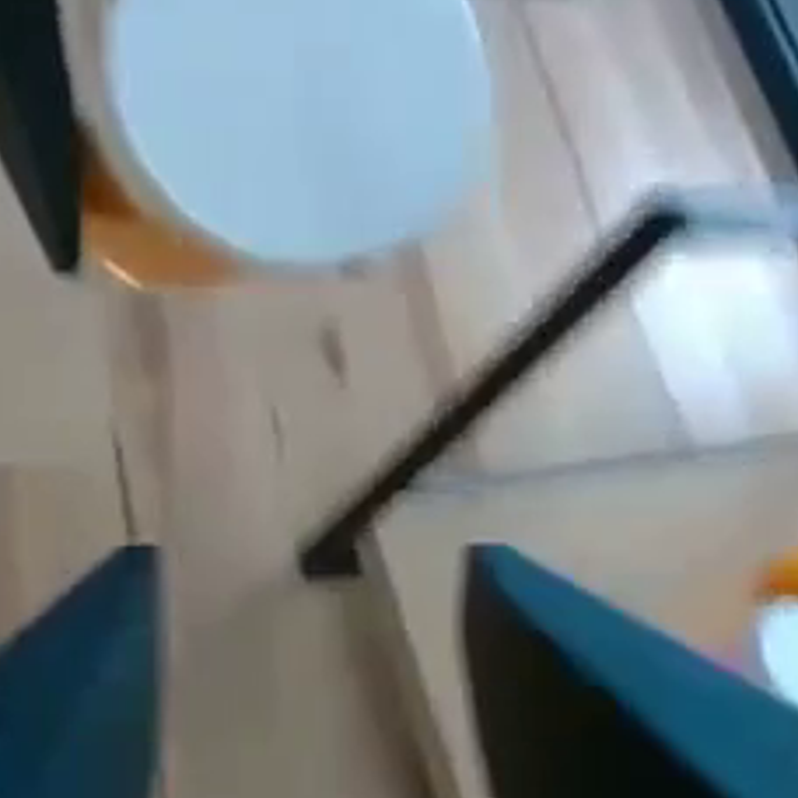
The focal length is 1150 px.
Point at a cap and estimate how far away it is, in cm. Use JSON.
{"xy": [292, 64], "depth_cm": 12.7}
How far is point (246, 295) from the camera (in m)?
0.40
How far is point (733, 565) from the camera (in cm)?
35.8
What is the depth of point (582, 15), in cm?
54.5
